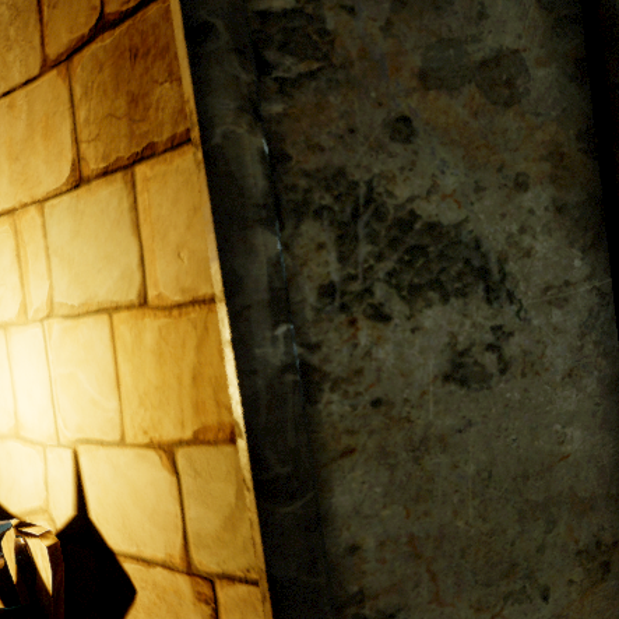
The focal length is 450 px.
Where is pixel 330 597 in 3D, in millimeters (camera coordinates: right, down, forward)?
(32, 439, 639)

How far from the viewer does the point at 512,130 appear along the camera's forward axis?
0.79 metres

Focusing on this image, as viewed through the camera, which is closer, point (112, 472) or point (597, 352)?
point (597, 352)

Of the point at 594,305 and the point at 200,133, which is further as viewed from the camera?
the point at 594,305

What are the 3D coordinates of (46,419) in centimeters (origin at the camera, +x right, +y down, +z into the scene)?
(-81, 35, 144)

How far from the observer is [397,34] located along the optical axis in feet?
2.50

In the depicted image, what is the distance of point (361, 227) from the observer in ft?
2.36

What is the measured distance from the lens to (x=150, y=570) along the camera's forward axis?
3.87 ft

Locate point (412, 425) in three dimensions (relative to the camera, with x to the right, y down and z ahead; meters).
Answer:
(0.17, 0.19, 0.70)

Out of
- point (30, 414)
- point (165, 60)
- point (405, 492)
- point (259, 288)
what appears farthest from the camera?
point (30, 414)

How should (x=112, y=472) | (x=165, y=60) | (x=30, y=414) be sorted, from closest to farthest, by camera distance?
1. (x=165, y=60)
2. (x=112, y=472)
3. (x=30, y=414)

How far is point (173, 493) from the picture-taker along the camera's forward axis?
112 centimetres

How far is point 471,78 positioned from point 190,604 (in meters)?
1.32

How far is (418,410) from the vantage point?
0.71 m

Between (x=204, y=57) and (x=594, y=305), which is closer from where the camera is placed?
(x=204, y=57)

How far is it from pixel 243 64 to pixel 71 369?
103 centimetres

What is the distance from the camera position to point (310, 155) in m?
0.71

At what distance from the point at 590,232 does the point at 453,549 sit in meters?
0.62

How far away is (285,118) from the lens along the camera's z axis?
0.71 m

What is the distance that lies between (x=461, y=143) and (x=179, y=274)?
674 mm

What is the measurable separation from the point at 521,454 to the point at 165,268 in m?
0.88

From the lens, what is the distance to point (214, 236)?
66cm

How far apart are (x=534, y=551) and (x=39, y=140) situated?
5.28 ft
